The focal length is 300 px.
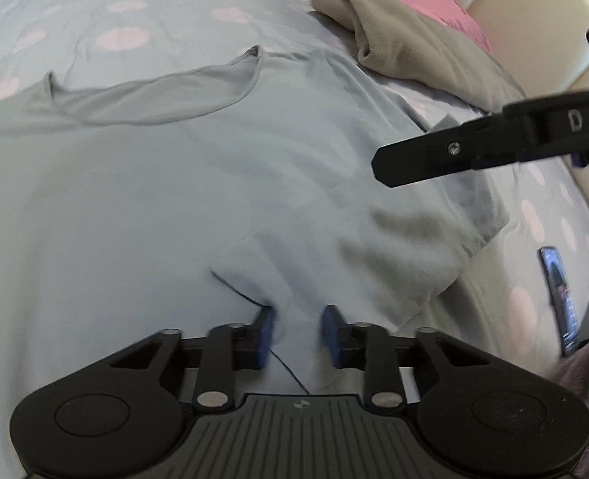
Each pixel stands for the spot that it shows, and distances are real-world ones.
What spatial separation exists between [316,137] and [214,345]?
0.204m

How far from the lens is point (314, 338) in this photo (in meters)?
0.160

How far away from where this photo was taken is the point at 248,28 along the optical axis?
335 mm

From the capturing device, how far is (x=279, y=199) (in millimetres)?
199

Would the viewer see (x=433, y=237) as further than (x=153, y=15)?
No

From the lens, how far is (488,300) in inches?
8.86

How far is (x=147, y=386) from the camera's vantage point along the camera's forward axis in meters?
0.060

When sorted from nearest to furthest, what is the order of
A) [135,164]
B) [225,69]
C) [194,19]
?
[135,164], [225,69], [194,19]

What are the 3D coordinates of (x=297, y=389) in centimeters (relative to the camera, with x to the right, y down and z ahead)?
(0.1, 8.1, 14.6)

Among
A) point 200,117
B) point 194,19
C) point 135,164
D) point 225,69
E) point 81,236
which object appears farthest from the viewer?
point 194,19

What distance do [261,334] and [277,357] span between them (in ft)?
0.186

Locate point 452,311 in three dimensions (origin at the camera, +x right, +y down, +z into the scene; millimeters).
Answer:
(123, 56, 203)

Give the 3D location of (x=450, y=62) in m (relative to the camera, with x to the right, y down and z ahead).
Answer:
(0.257, -0.296, 0.380)

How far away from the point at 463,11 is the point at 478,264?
0.940m

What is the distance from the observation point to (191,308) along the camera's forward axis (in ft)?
0.488

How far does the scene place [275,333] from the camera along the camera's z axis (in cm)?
15.6

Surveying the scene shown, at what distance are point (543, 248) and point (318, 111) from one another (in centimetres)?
34.9

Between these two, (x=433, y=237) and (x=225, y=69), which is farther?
(x=225, y=69)

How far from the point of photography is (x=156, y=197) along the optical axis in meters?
0.170

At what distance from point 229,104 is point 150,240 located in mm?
142

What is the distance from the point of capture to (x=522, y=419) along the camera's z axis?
0.132 ft

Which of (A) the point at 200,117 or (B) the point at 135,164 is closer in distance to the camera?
(B) the point at 135,164

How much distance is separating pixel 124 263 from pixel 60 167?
3.62 inches
